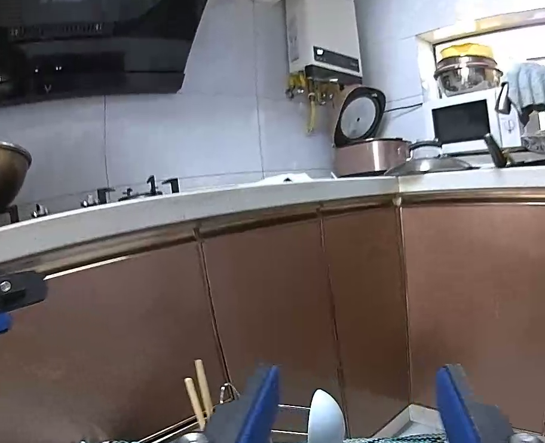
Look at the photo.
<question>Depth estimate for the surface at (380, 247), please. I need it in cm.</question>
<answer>around 93.1 centimeters</answer>
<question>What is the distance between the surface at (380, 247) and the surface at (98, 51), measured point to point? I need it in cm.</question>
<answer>around 97.7 centimeters</answer>
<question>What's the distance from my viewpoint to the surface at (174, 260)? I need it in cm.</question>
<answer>around 59.2 centimeters</answer>
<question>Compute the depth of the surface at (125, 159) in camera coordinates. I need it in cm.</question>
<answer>around 108.7 centimeters</answer>
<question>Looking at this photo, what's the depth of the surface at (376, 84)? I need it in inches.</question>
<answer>around 63.3 inches</answer>
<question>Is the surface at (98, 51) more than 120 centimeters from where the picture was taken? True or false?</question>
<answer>false</answer>
